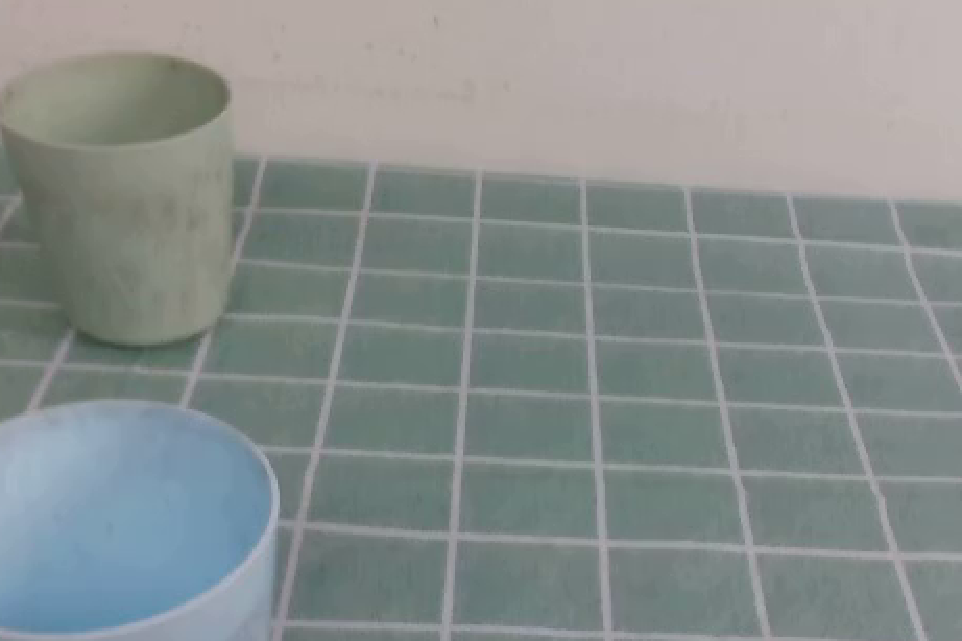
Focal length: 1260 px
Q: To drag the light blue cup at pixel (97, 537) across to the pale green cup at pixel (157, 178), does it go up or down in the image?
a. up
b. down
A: a
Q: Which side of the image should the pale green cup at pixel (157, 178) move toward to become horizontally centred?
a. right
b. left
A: a
